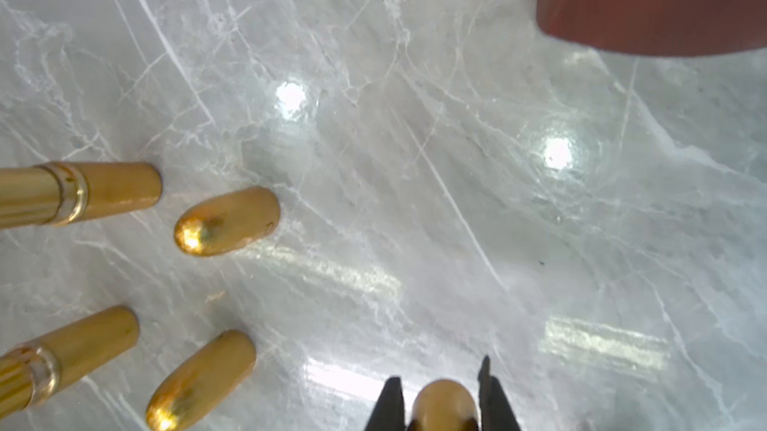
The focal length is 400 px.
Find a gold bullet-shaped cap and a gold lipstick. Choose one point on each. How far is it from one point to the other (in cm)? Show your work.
Gold bullet-shaped cap: pixel (201, 382), depth ≈ 13.4 cm
Gold lipstick: pixel (48, 363), depth ≈ 13.0 cm
Offset in the image plane ≈ 4.8 cm
Depth offset = 13.4 − 13.0 = 0.4 cm
Total distance = √(offset in the image plane² + depth offset²) = √(4.8² + 0.4²) = 4.8 cm
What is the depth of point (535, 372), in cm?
15.1
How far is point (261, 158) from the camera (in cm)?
15.6
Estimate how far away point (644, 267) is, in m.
0.146
